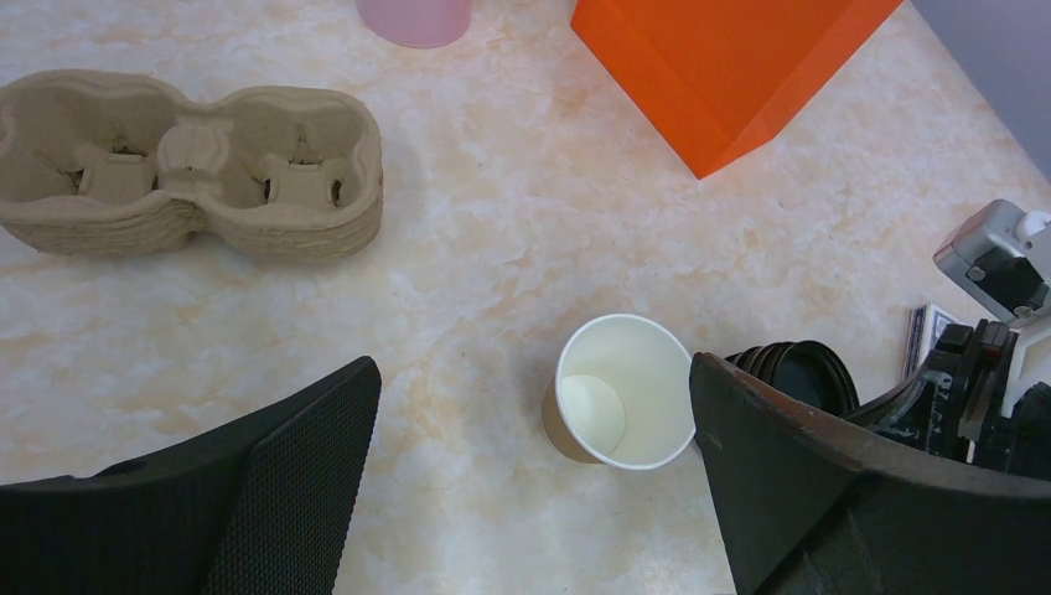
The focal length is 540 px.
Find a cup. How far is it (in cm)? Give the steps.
Position in the image: (418, 24)
Edge pixels: (366, 24), (469, 24)
Apparent size = 469 − 366 = 103 px
Actual size ≈ 9.2 cm
Depth = focal length × actual size / apparent size = 540 × 9.2 / 103 = 48.2 cm
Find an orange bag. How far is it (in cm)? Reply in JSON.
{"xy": [720, 65], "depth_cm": 42.0}
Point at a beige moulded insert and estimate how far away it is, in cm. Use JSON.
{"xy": [136, 167], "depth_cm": 34.2}
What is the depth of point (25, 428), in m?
0.307
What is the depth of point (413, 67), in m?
0.472
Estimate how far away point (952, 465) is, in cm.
7.4
